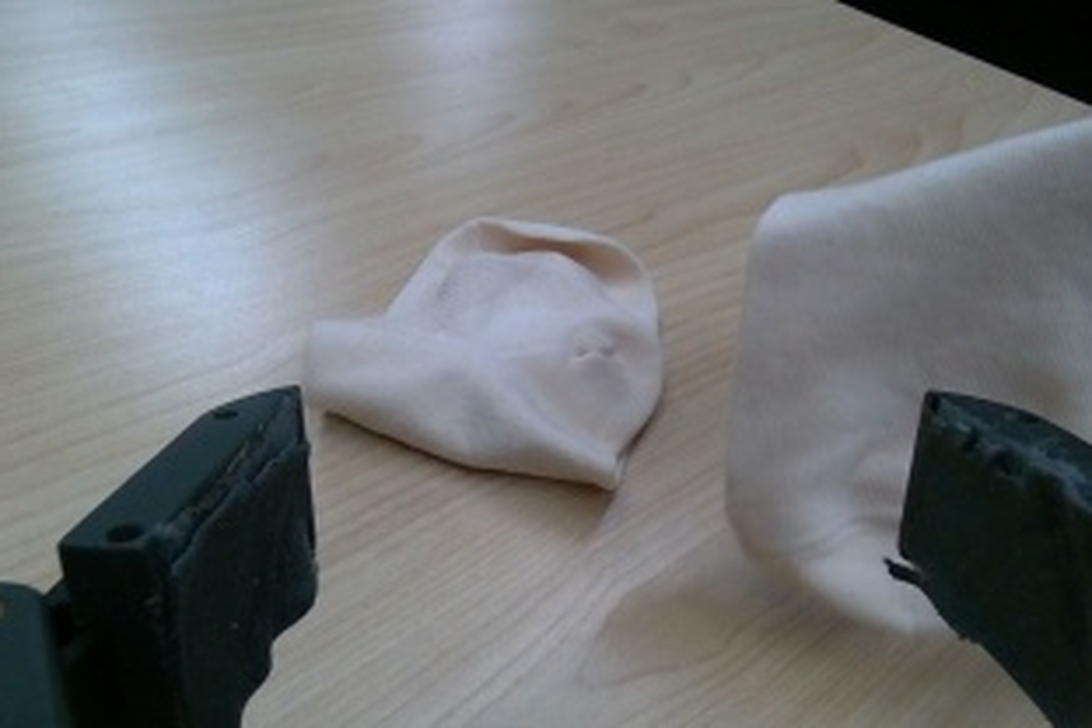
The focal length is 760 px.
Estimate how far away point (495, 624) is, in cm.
16.5
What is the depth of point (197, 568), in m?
0.068
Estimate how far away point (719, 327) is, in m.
0.250
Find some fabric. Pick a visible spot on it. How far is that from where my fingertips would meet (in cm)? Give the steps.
Where the fingertips would meet: at (597, 470), depth ~ 11.4 cm
Fabric: at (498, 372), depth ~ 19.3 cm
Ahead = object depth - fingertip depth = 19.3 - 11.4 = 7.9 cm
Right of the fingertips ~ -1.8 cm
Down from the fingertips ~ -2.0 cm
Distance = sqrt(ahead**2 + right**2 + down**2) = sqrt(7.9**2 + (-1.8)**2 + (-2.0)**2) = 8.3 cm
